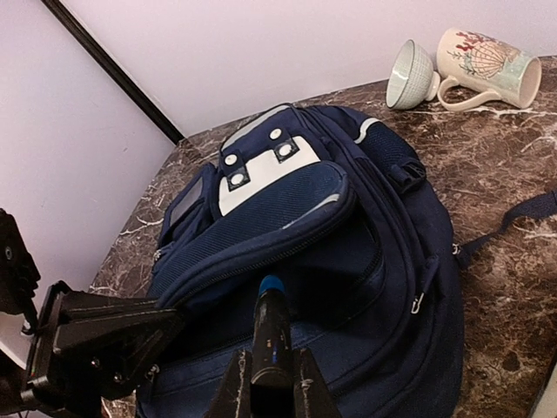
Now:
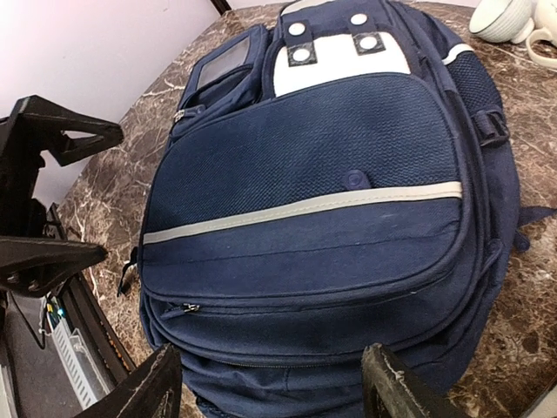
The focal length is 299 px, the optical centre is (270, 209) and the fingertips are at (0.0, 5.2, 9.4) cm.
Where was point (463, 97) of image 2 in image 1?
[376, 161]
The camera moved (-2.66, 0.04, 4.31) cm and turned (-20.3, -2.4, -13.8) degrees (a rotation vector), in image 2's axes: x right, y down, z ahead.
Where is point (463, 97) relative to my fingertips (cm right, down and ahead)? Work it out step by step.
In image 1: (376, 161)
Lens distortion: too large to triangulate
Estimated depth ≈ 21.5 cm
Right of the camera ≈ 17.2 cm
Down from the camera ≈ -10.0 cm
From the fingertips = (right, down, depth) - fingertips = (17.2, -10.0, 21.5) - (0.0, 5.2, 9.4) = (17.2, -15.2, 12.1) cm
Between the fingers? no
